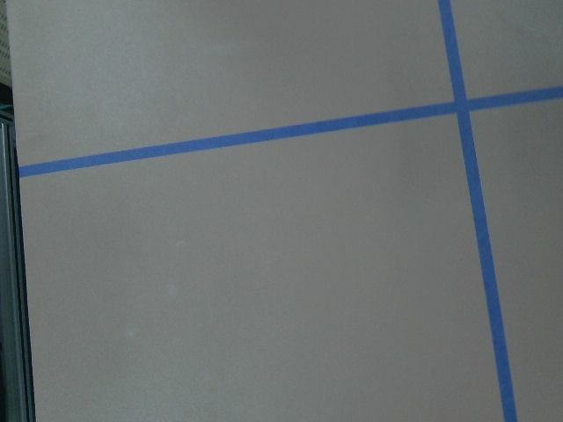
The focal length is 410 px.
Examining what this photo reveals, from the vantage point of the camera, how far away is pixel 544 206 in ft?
1.084

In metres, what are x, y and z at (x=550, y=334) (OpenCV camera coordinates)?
(0.213, 0.096, 0.323)

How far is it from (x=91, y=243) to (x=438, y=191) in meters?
0.304

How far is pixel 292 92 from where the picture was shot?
14.05 inches

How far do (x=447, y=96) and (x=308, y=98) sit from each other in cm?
11.7

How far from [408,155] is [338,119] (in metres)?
0.067

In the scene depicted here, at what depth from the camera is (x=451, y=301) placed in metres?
0.332

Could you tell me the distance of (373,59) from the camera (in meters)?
0.352

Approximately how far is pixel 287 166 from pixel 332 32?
0.124 m

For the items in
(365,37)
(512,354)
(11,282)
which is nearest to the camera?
(512,354)

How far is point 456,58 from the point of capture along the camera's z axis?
34.5 cm

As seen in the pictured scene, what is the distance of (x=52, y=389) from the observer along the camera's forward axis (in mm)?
359

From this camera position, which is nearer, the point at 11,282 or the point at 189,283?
the point at 189,283

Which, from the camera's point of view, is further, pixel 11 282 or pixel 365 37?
pixel 11 282

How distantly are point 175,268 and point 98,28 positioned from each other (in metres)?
0.234

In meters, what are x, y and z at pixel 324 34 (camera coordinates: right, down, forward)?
(0.037, -0.156, 0.358)

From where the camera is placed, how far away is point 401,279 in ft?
1.106

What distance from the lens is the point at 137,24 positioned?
375 mm

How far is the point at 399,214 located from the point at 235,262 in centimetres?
14.5

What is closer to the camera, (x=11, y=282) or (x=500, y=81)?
(x=500, y=81)

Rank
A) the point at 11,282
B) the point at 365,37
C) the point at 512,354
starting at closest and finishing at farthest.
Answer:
the point at 512,354 < the point at 365,37 < the point at 11,282

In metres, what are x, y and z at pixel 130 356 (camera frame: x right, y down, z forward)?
(-0.131, 0.124, 0.355)

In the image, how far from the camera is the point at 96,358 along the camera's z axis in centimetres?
35.7
